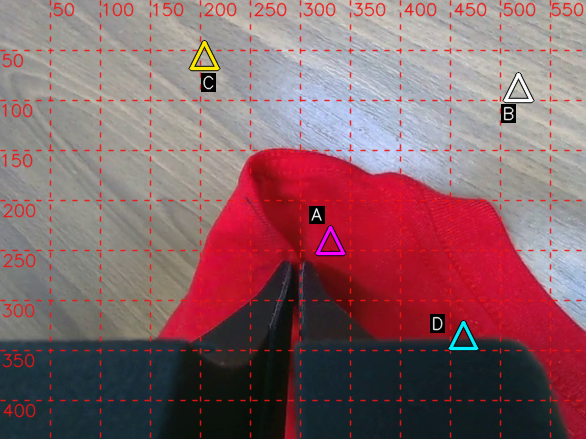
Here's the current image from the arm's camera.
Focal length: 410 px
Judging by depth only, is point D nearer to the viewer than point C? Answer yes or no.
Yes
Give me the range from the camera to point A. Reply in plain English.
14.9 centimeters.
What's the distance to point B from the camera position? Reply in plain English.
12.5 centimeters or so.
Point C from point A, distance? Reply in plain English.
Just about 9.4 centimeters.
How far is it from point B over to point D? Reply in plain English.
Roughly 8.2 centimeters in a straight line.
